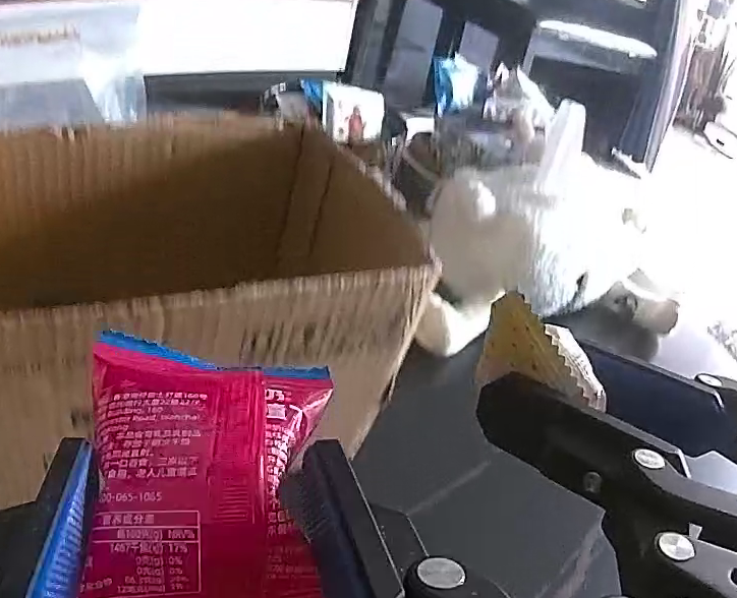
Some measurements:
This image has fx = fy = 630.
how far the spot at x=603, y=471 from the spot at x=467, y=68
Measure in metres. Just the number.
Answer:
0.642
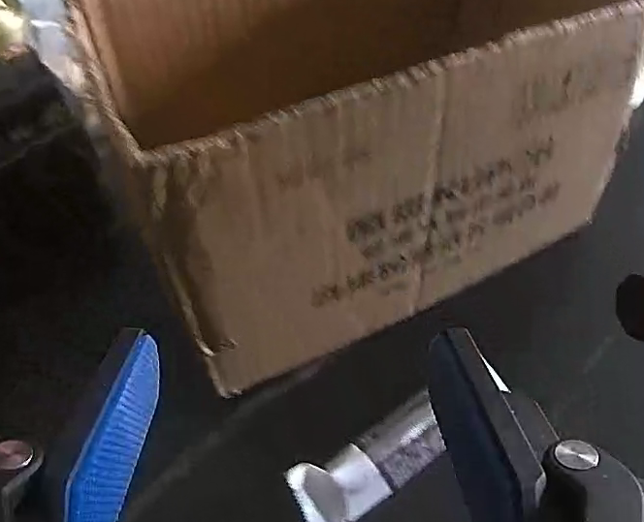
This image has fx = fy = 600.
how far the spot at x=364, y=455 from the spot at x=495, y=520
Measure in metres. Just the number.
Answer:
0.164
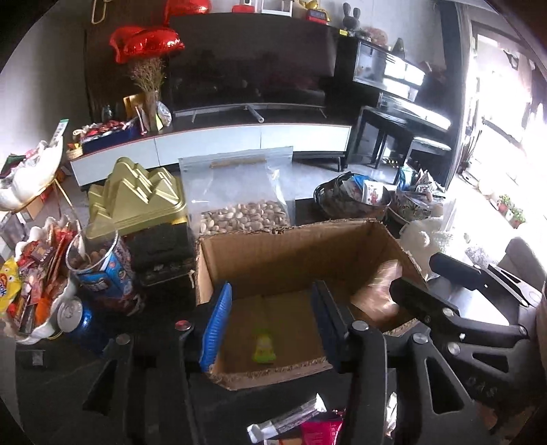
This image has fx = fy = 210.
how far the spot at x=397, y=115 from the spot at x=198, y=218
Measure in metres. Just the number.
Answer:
1.588
